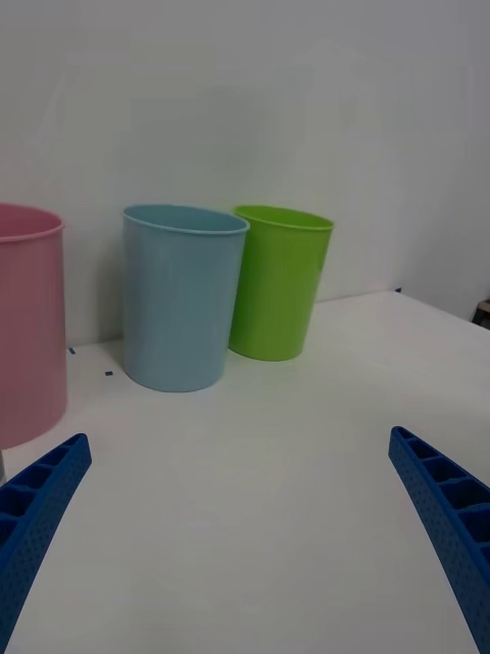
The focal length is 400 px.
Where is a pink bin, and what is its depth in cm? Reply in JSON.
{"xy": [33, 351], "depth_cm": 39.4}
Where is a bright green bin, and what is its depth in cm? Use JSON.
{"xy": [283, 262], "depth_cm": 58.9}
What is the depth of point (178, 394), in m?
0.545
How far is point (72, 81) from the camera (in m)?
0.468
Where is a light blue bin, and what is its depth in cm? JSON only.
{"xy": [181, 282], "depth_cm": 47.9}
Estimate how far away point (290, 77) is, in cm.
62.3
